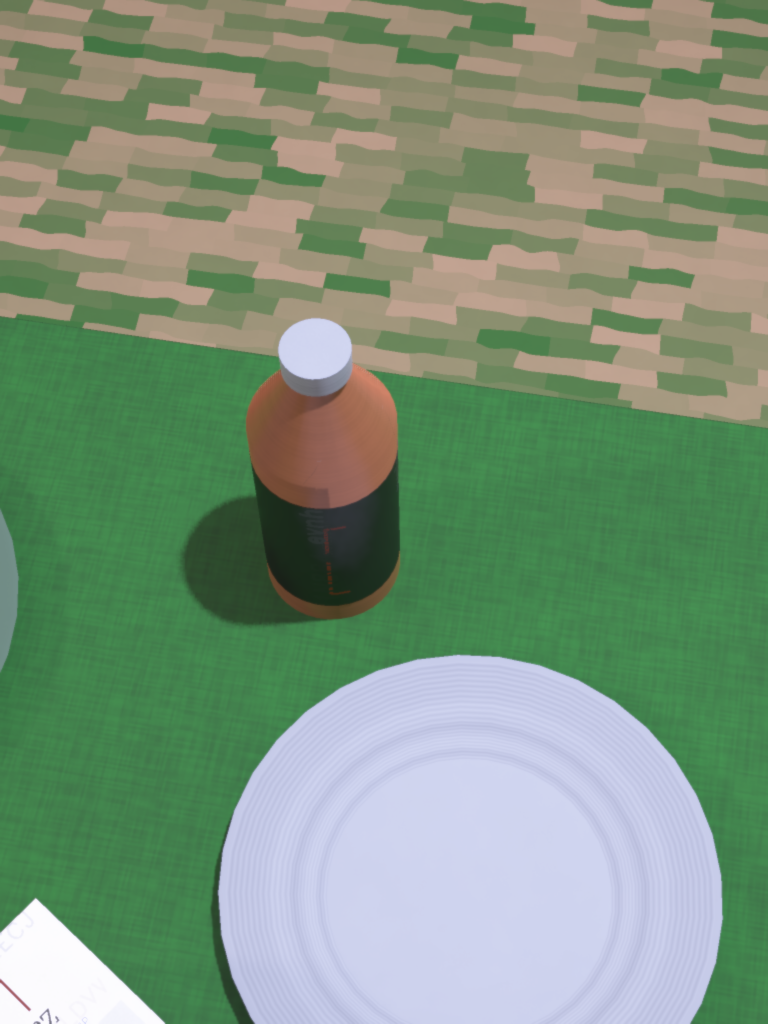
the surface at (x=49, y=17) to the plate at (x=469, y=859) depth separation (cm) = 151.1
the surface at (x=453, y=316) to the surface at (x=486, y=983) depth separation (cm) = 130.4
the surface at (x=181, y=214) to the surface at (x=588, y=971) depth separation (cm) = 138.0
the bottle at (x=326, y=475) camera depth (cm) = 78.7
camera range to the surface at (x=368, y=714) (cm) = 86.6
camera-to-surface at (x=243, y=898) distance (cm) = 82.3
